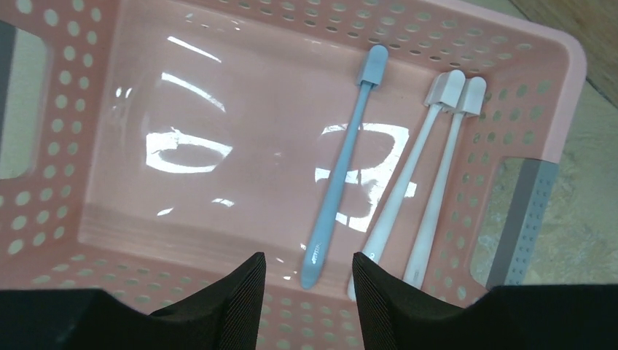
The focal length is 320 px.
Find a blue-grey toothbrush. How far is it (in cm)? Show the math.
Location: (342, 168)
Edge pixels: (304, 288), (380, 45)
Span in the image = sqrt((380 - 304)^2 + (288 - 45)^2) = 255 px
Real span: about 18.5 cm
Depth = focal length * real span / span in the image = 320 * 18.5 / 255 = 23.2 cm
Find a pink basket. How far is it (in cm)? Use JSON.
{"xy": [575, 65], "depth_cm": 16.2}
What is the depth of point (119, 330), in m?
0.04
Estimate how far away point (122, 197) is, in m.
0.24
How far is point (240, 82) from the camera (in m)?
0.23
